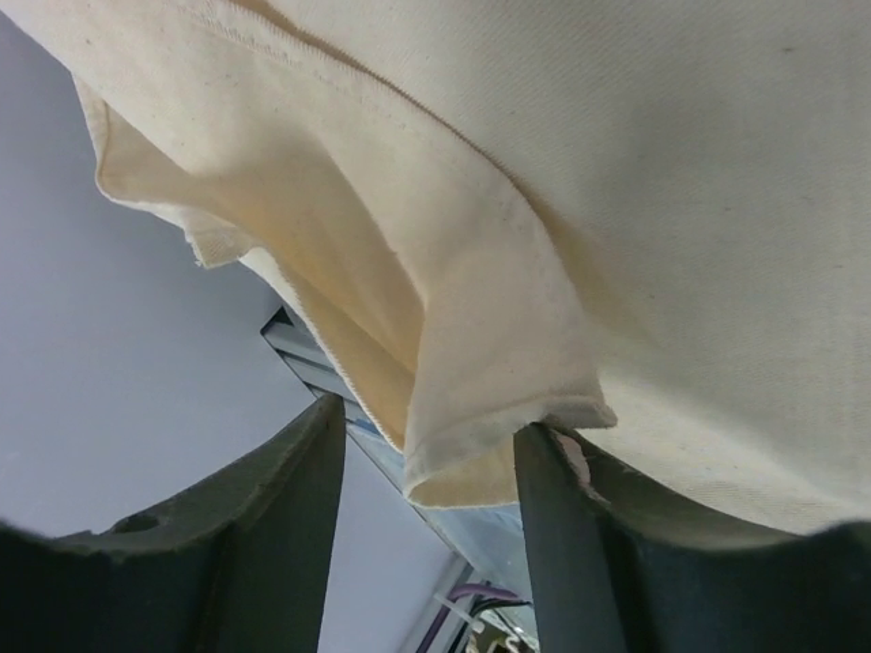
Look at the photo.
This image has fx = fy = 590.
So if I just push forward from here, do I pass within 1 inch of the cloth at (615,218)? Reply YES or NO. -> NO
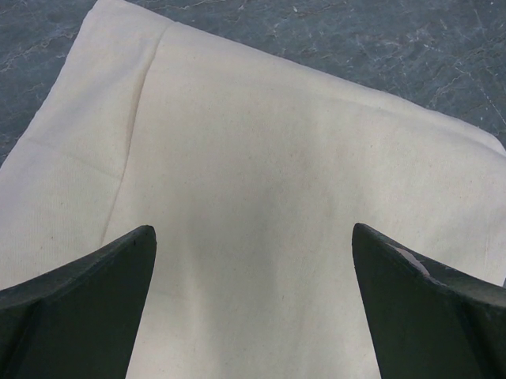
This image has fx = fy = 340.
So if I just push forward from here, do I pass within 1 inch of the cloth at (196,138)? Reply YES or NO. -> NO
